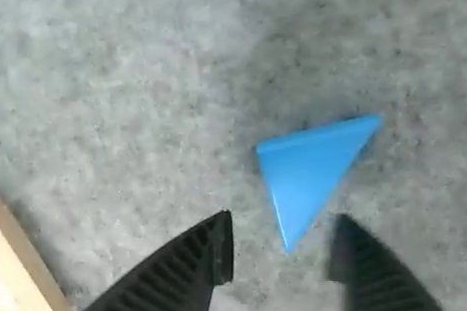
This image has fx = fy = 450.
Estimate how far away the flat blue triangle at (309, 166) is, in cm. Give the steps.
Physical size ≈ 2.1 cm
Edges: (271, 139), (335, 185)
Size in the image = √((335 − 271)² + (185 − 139)²) = 79 px
Distance from the camera = focal length × physical size / size in the image = 450 × 2.1 / 79 = 12.0 cm
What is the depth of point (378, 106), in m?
0.125
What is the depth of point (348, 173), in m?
0.133
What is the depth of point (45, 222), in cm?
14.5
